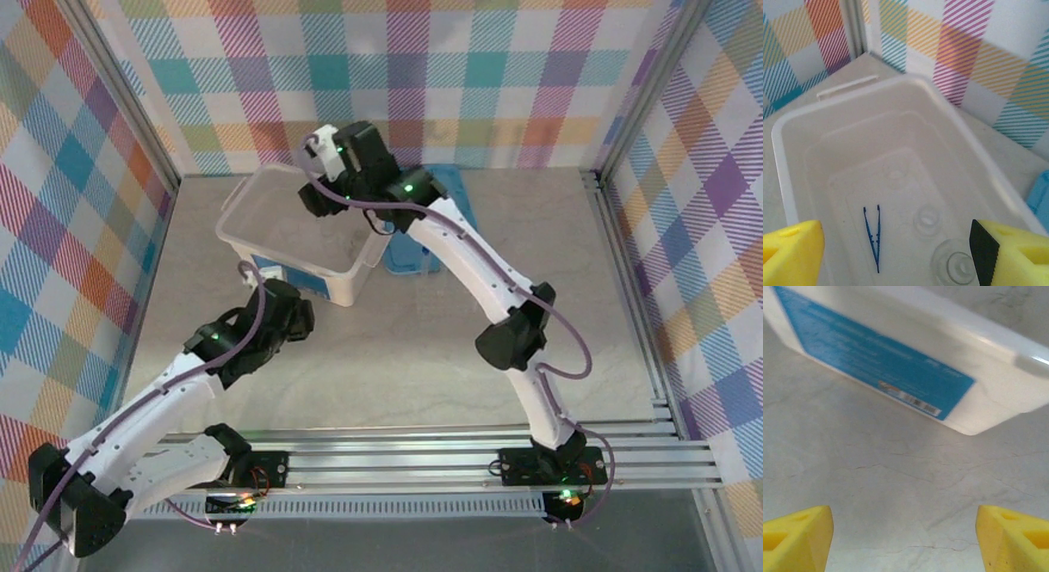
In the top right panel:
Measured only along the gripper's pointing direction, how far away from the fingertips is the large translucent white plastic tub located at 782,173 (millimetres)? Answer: About 163mm.
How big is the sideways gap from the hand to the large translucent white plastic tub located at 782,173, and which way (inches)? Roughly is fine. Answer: I'd say 5in left.
